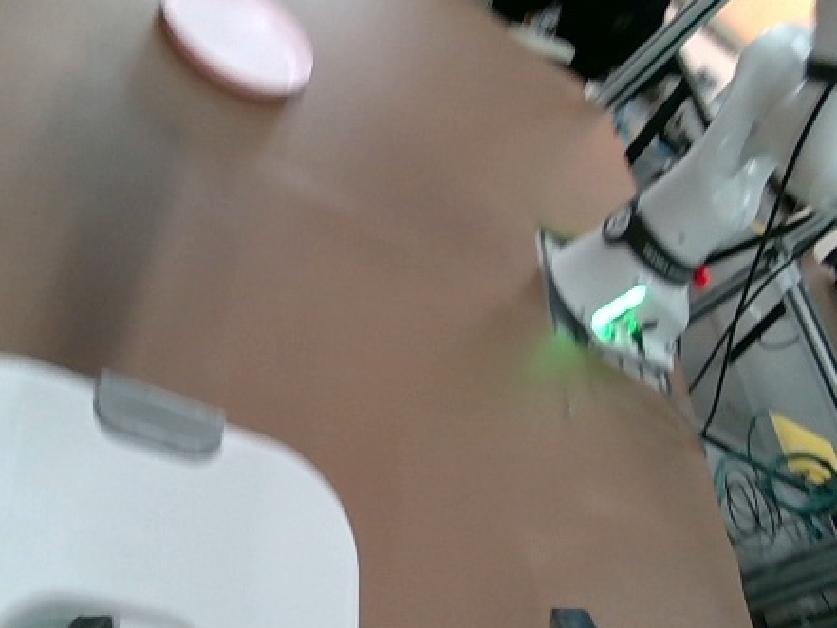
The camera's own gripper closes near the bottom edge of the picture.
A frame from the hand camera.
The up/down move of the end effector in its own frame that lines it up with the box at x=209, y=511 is 3.3 cm down.
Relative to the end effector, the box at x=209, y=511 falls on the left.
